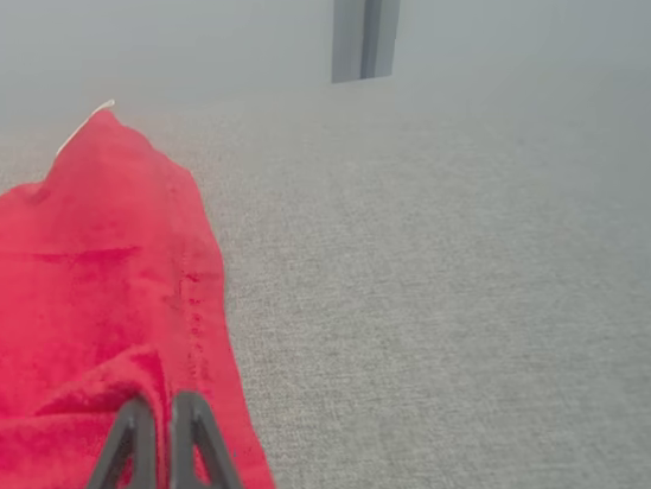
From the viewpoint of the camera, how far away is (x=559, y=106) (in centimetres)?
35.2

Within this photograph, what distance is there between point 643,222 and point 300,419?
163 mm

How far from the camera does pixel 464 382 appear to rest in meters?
0.185

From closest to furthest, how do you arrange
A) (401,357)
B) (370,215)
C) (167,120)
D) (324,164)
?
1. (401,357)
2. (370,215)
3. (324,164)
4. (167,120)

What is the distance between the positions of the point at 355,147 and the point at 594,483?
19.0 centimetres

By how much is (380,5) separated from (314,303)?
1.783 ft

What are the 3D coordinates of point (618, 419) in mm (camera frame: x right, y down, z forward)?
(79, 49, 180)

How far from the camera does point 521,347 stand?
200 mm

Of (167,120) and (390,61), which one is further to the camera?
(390,61)

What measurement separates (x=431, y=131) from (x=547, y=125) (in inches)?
2.09

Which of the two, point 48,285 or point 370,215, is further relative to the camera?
point 370,215

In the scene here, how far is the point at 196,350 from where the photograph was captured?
0.174 m

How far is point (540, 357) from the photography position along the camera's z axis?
19.7cm

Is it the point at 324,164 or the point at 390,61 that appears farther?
the point at 390,61

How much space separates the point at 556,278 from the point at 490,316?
33mm

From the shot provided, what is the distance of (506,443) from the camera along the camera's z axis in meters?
0.169

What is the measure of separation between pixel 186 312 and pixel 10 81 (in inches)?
22.32

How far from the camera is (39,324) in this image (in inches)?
7.11

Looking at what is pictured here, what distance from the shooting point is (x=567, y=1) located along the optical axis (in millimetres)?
733

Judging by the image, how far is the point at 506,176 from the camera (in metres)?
0.287

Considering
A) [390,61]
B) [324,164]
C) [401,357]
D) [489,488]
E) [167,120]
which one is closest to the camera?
[489,488]

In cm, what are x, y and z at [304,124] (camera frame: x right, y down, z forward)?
(-1.3, -6.3, 34.0)

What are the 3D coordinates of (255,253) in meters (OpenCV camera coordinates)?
(-0.026, 0.003, 0.230)
